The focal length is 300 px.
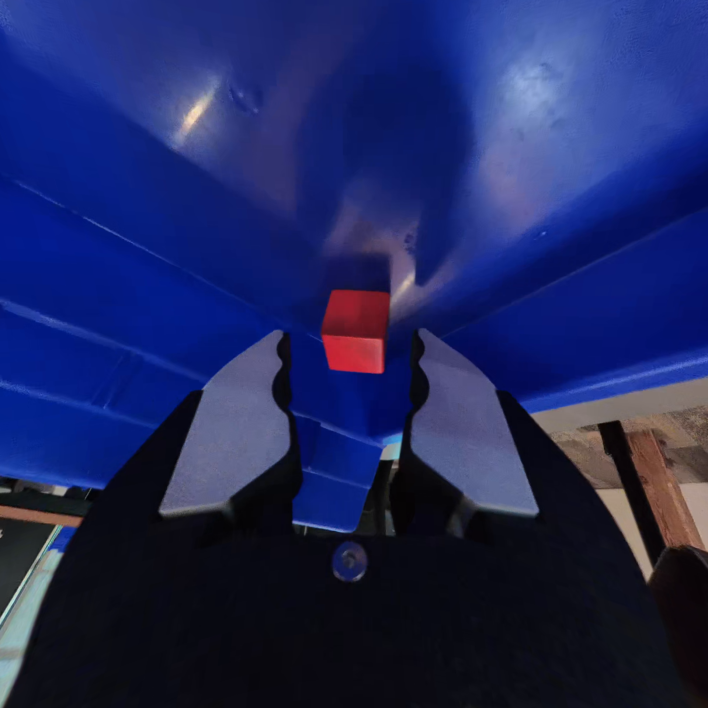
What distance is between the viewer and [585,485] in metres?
0.064

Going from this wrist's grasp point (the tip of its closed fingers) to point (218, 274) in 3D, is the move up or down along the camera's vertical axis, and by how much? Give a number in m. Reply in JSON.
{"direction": "up", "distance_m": 0.031}

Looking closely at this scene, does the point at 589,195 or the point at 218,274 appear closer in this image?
the point at 589,195

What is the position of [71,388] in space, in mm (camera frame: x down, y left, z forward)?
(13, 107, 112)

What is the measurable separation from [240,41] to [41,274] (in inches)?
4.46

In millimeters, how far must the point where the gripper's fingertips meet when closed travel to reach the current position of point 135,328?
96

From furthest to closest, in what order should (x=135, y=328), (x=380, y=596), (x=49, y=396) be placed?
(x=135, y=328)
(x=49, y=396)
(x=380, y=596)

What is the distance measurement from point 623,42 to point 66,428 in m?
0.201

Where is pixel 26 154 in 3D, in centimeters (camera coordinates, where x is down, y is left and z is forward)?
(-7.6, 12.5, 11.3)

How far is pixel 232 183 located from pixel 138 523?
4.42 inches

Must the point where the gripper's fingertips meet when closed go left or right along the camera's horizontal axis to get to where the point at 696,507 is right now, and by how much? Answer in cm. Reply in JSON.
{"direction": "right", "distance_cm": 258.5}

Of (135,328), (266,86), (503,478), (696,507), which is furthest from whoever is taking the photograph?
(696,507)

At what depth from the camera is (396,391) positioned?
18.4 centimetres

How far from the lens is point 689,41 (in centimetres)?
6.9

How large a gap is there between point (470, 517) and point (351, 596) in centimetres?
3.0

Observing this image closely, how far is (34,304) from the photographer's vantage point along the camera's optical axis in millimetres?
113

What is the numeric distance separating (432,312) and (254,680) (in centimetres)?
14.4

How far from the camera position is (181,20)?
7.8 centimetres

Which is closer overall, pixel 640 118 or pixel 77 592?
pixel 77 592

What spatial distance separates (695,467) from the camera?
6.703 ft

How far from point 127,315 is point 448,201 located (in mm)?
141

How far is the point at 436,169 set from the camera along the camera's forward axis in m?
0.099

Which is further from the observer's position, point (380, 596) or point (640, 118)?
point (640, 118)

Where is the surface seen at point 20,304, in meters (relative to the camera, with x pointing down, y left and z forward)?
(-0.019, 0.124, 0.111)

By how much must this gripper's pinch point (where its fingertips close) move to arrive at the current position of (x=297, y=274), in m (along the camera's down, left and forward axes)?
(-0.030, 0.027, 0.003)

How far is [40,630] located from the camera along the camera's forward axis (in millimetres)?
45

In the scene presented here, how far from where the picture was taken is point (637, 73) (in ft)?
0.245
